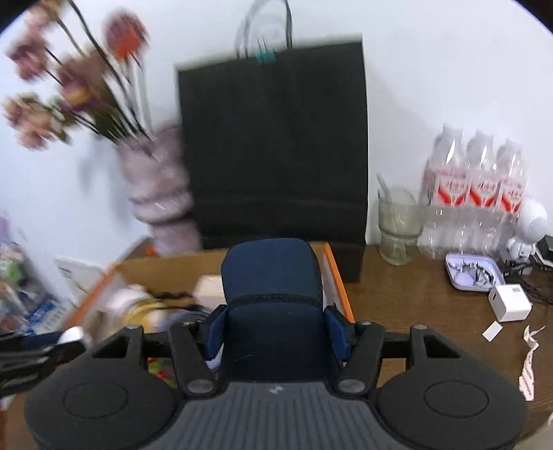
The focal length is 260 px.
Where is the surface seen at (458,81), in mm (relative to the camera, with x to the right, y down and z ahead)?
(277, -256, 255)

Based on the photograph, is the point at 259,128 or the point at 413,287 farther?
the point at 413,287

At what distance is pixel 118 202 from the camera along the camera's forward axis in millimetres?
567

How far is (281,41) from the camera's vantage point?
0.297m

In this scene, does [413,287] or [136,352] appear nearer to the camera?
[136,352]

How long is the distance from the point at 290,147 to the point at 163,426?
304 millimetres

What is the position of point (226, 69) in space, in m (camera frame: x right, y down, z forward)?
(-0.066, -0.229, 0.264)

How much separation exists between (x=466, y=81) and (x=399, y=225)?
0.886ft

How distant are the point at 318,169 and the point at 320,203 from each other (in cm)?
4.4

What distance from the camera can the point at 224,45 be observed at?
312mm

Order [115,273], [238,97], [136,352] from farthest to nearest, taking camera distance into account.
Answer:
[115,273] > [238,97] > [136,352]

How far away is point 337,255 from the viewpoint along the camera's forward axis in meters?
0.351

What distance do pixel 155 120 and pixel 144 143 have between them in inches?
5.43

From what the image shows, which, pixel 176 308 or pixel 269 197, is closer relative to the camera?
pixel 176 308

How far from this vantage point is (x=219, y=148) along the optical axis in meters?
0.320

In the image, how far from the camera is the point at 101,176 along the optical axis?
0.536 metres

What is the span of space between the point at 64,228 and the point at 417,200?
1094mm

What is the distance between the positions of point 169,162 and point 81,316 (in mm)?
262

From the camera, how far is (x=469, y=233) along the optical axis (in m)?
0.347

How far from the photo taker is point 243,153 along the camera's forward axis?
0.317m

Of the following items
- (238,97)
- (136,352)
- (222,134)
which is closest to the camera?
(136,352)

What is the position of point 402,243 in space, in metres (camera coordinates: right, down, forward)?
(0.193, -0.009, 0.366)

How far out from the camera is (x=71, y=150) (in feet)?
1.671
